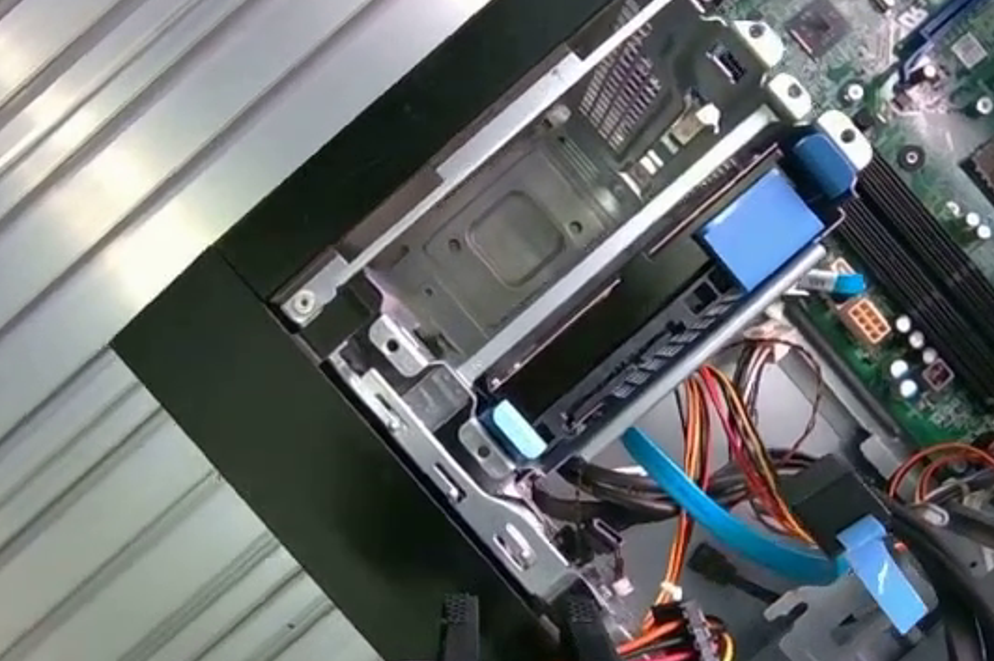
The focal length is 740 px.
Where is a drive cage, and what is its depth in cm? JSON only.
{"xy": [512, 239], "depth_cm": 34.6}
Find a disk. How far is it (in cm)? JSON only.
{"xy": [682, 353], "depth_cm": 20.2}
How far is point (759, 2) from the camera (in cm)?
32.8
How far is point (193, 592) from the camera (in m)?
0.35
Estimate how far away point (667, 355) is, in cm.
20.1
